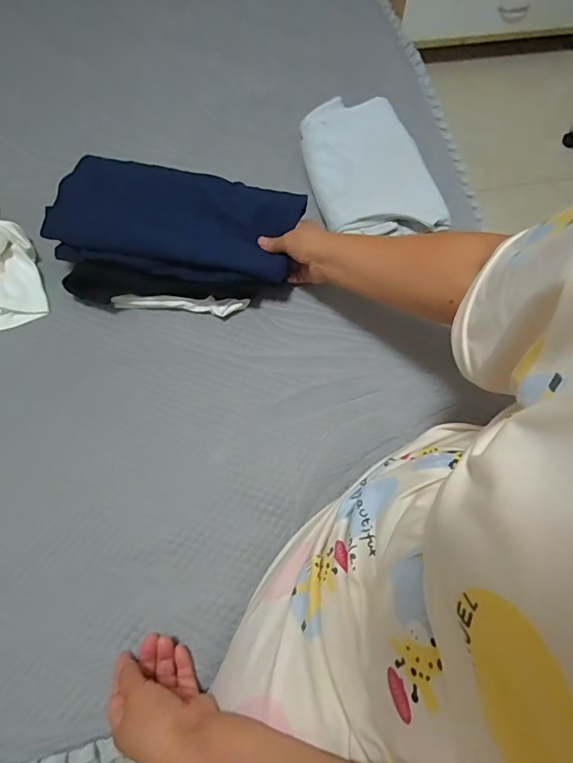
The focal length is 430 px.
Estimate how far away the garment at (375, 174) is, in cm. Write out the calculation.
Endpoints: (303, 119), (449, 227)
Real size ~ 28.2 cm
Apparent size = sqrt((449 - 303)**2 + (227 - 119)**2) = 182 px
Distance = focal length * real size / apparent size = 430 * 28.2 / 182 = 66.6 cm
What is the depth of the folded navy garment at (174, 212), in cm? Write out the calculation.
Endpoints: (43, 222), (290, 260)
Real size ~ 34.5 cm
Apparent size = sqrt((290 - 43)**2 + (260 - 222)**2) = 250 px
Distance = focal length * real size / apparent size = 430 * 34.5 / 250 = 59.3 cm
